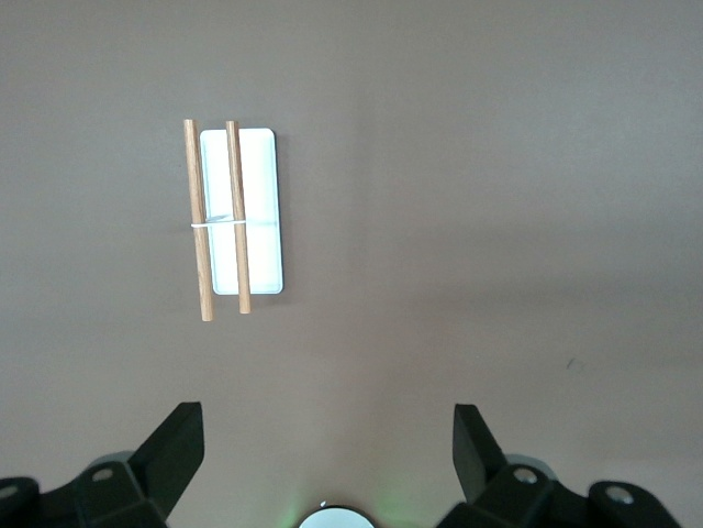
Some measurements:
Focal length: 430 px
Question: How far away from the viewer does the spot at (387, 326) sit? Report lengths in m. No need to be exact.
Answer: about 0.66 m

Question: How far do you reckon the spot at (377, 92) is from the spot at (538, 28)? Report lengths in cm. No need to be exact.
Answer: about 24 cm

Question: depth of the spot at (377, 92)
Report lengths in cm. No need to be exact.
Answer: about 60 cm

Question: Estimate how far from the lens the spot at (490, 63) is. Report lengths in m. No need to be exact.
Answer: about 0.59 m

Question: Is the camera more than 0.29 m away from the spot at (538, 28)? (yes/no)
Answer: yes

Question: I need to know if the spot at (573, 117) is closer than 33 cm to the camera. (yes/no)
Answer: no

